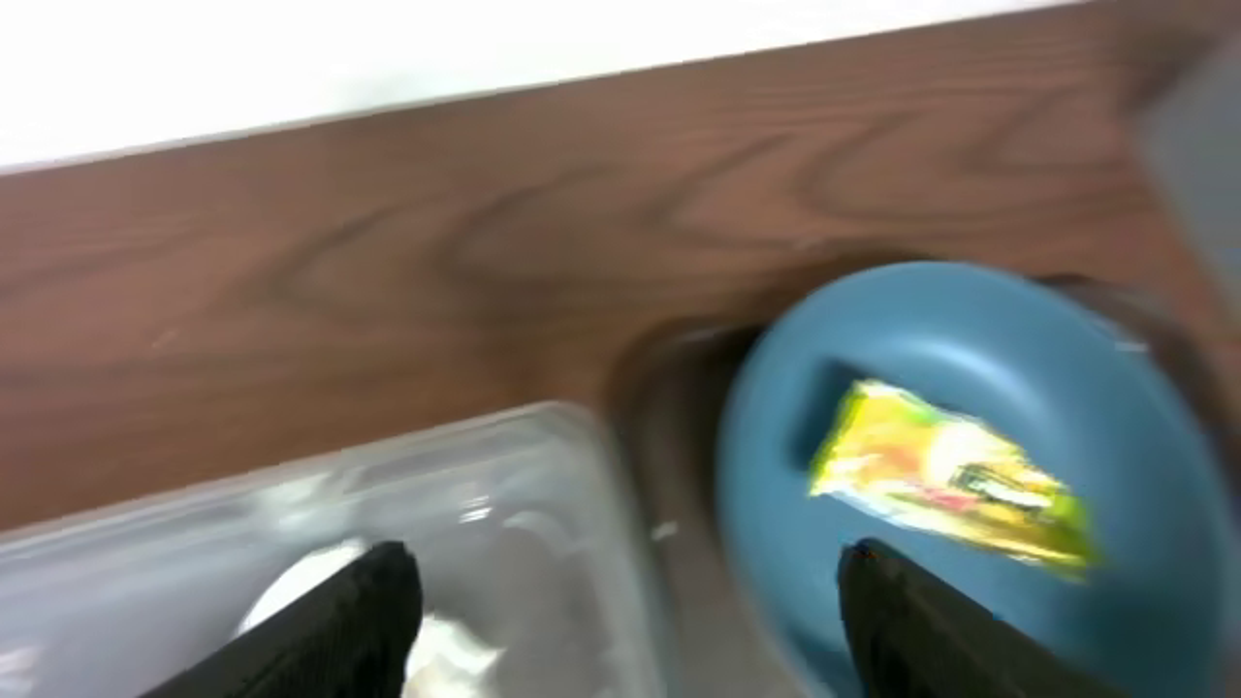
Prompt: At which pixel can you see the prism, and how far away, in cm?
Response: no prism in this image

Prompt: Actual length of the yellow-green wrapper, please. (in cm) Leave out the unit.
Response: 12.1

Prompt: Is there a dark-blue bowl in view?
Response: yes

